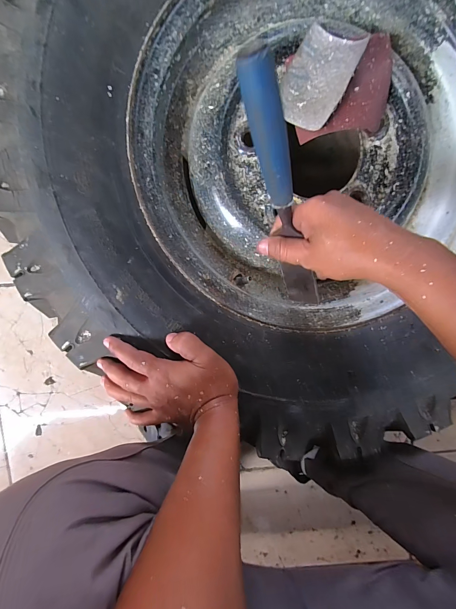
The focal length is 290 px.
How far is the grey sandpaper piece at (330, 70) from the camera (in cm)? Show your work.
Edges: (337, 36), (294, 126)
Real span ≈ 11.5 cm
Apparent span = √((337 - 294)² + (126 - 36)²) = 100 px
Distance from the camera = focal length · real span / apparent span = 290 · 11.5 / 100 = 33.4 cm
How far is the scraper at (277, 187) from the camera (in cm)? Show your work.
Edges: (251, 44), (299, 301)
Real span ≈ 23.9 cm
Apparent span = √((299 - 251)² + (301 - 44)²) = 261 px
Distance from the camera = focal length · real span / apparent span = 290 · 23.9 / 261 = 26.6 cm
